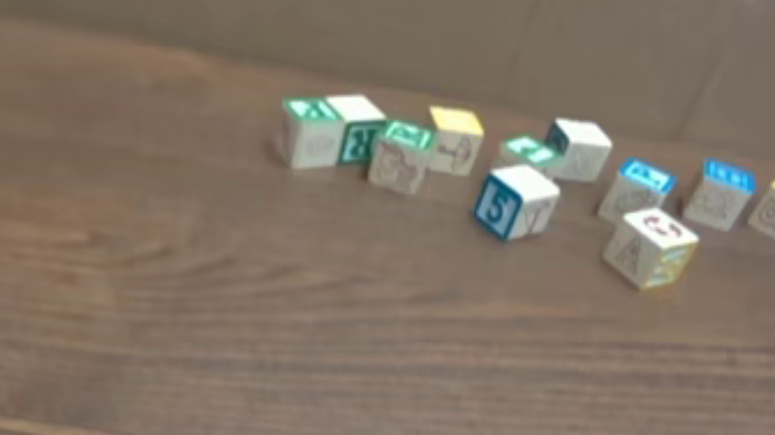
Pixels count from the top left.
**Question:** If the photo were flipped vertically, which side would the small cube at (517, 200) be on, left or right?
**Answer:** right

**Question:** Would a gripper starting at the left edge of the image have less or more risk of hitting the small cube at (517, 200) than one at the right edge?
**Answer:** less

